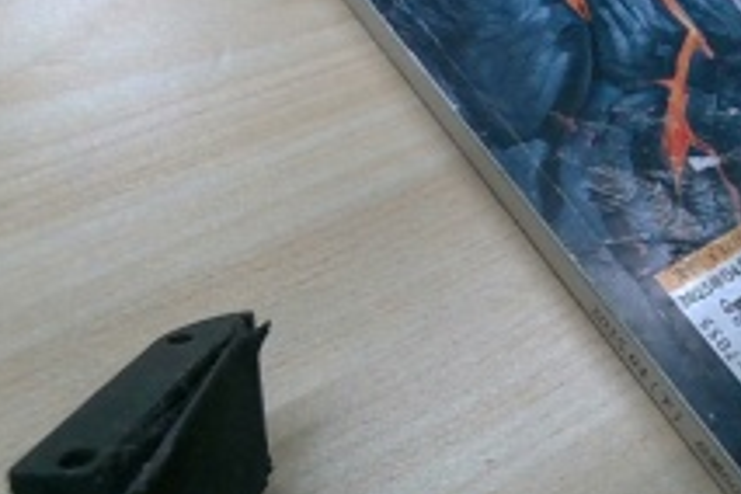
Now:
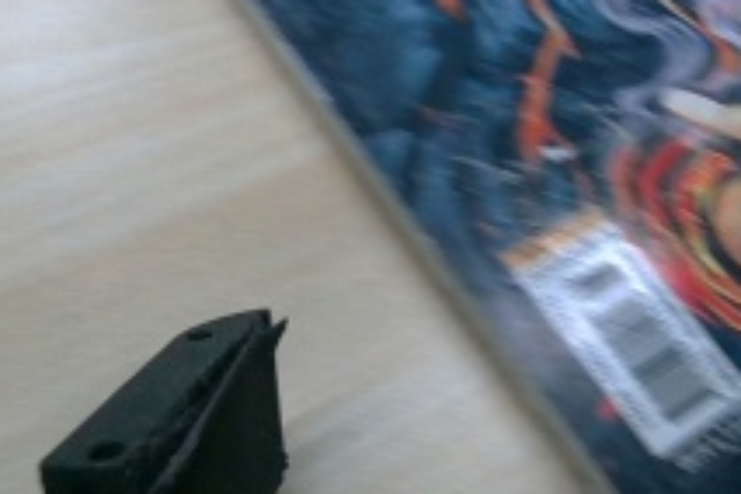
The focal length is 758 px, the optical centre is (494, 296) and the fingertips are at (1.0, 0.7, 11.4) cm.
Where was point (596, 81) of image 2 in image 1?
[737, 83]
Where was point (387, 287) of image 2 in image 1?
[524, 304]
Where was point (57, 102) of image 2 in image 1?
[179, 114]
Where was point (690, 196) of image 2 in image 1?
out of view
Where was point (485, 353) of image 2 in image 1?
[639, 378]
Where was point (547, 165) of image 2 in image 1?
[693, 175]
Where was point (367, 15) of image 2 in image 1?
[493, 18]
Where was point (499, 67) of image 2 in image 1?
[634, 70]
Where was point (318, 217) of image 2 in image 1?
[449, 232]
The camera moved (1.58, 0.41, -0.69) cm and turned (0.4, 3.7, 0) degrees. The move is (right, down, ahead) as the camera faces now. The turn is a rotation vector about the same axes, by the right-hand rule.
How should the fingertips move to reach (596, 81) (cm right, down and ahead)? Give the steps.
Same point in image 1: (737, 83)
Lens distortion: small
With the camera's turn undone = (737, 83) rotated by (-0.4, -3.7, 0) degrees = (684, 93)
Disparity in x = 684 - 596 = 88 px
Pixels from centre = 684 - 494 = 190 px
Depth = (focal length * move right - pixels from centre * move ahead) / disparity = (758 * 1.58 - 190 * (-0.69)) / 88 = (1197.64 - (-131.1)) / 88 = 1328.74 / 88 = 15.1 cm
Right of the camera = (x - centre x) * depth / focal length = (596 - 494) * 15.1 / 758 = 2.0 cm
Down from the camera = (y - centre y) * depth / focal length = (81 - 296) * 15.1 / 758 = -4.3 cm
From the fingertips = (right, down, depth) - fingertips = (2.0, -4.3, 15.1) - (1.0, 0.7, 11.4) = (1.0, -5.0, 3.7) cm
Between the fingers? no
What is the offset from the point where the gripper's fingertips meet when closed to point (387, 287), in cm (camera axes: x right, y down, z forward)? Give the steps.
Same point in image 1: (524, 304)
Lens distortion: small
With the camera's turn undone = (524, 304) rotated by (-0.4, -3.7, 0) degrees = (475, 309)
Disparity in x = 475 - 387 = 88 px
Pixels from centre = 475 - 494 = -19 px
Depth = (focal length * move right - pixels from centre * move ahead) / disparity = (758 * 1.58 - (-19) * (-0.69)) / 88 = (1197.64 - 13.11) / 88 = 1184.53 / 88 = 13.5 cm
Right of the camera = (x - centre x) * depth / focal length = (387 - 494) * 13.5 / 758 = -1.9 cm
Down from the camera = (y - centre y) * depth / focal length = (287 - 296) * 13.5 / 758 = -0.2 cm
From the fingertips = (right, down, depth) - fingertips = (-1.9, -0.2, 13.5) - (1.0, 0.7, 11.4) = (-2.9, -0.9, 2.1) cm
Between the fingers? no
